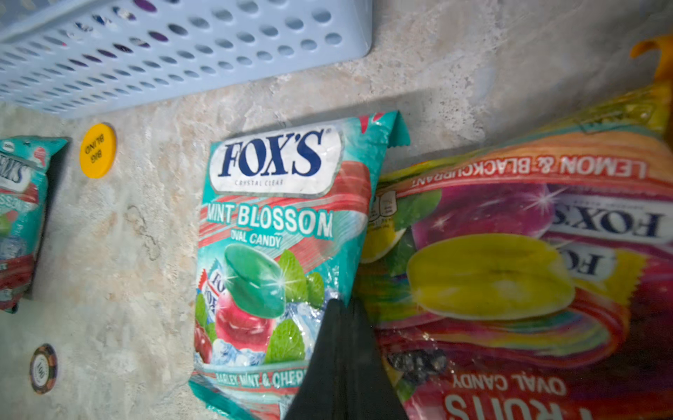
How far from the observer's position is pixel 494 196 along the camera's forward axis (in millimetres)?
86

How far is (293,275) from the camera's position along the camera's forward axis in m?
0.108

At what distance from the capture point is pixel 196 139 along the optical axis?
0.191m

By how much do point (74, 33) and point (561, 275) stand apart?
247 millimetres

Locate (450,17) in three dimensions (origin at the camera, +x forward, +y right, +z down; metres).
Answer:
(0.137, 0.065, -0.103)

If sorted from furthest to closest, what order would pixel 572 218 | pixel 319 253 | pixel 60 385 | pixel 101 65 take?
pixel 60 385
pixel 101 65
pixel 319 253
pixel 572 218

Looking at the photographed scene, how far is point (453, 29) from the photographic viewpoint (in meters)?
0.136

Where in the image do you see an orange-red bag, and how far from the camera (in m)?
(509,254), 0.082 m

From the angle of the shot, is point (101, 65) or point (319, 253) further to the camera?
point (101, 65)

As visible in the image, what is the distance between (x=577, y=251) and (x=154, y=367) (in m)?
0.251

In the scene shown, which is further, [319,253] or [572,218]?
[319,253]

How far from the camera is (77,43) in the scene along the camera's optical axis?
136 mm

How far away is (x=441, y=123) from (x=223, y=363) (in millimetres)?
169

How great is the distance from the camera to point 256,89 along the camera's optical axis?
17.5 cm

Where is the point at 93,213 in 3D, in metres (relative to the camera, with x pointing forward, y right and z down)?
(0.218, -0.227, 0.005)

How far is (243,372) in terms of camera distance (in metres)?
0.119

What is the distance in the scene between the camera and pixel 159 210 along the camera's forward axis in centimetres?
19.4

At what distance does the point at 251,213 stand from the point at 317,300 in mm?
53
